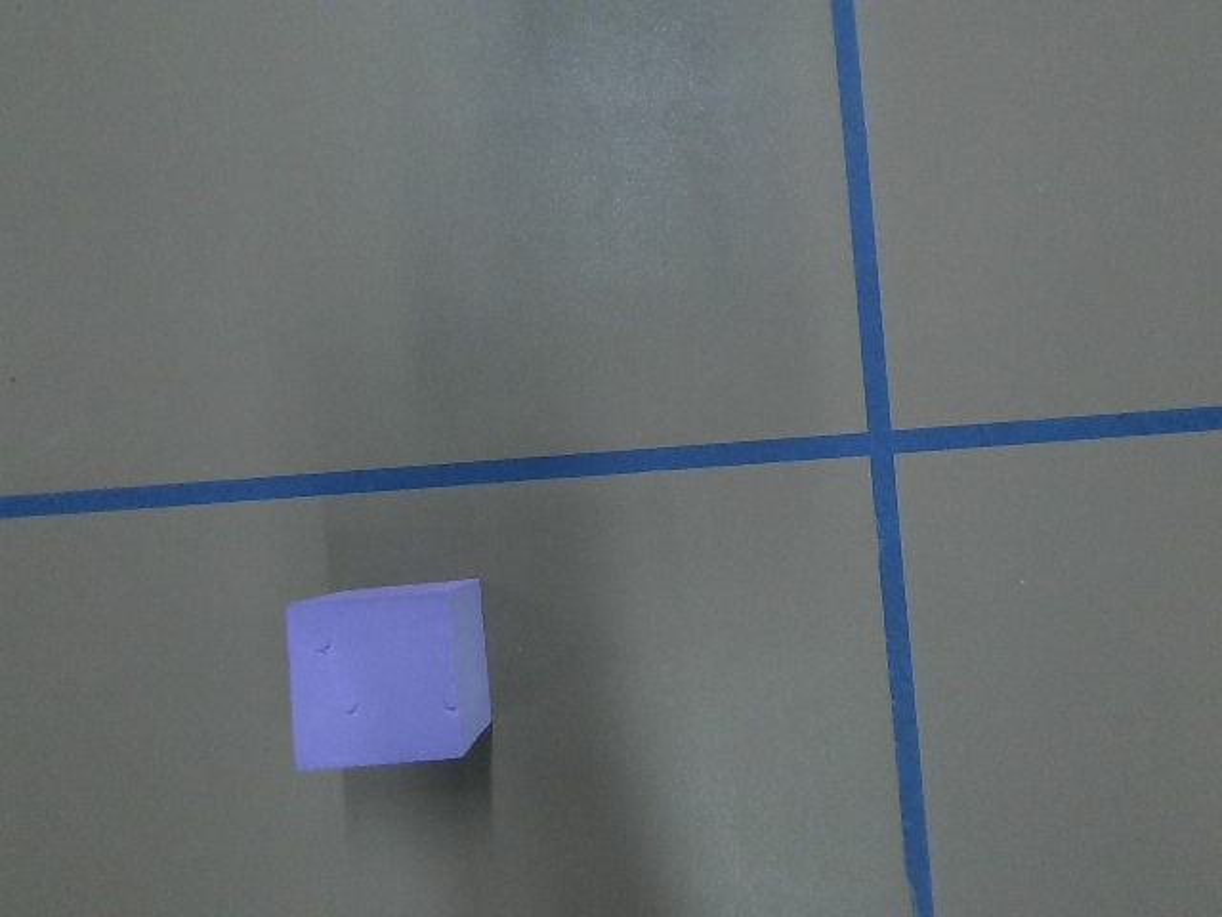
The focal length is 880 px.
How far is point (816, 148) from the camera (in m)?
0.39
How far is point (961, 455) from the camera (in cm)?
37.5
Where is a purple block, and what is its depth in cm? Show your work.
Location: (388, 663)
Opposite edges: (291, 683), (485, 667)
Apparent size = √((485 - 291)² + (683 - 667)²) = 195 px
True size ≈ 7.4 cm
Distance = focal length × true size / apparent size = 880 × 7.4 / 195 = 33.4 cm
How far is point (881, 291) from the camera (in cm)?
38.1
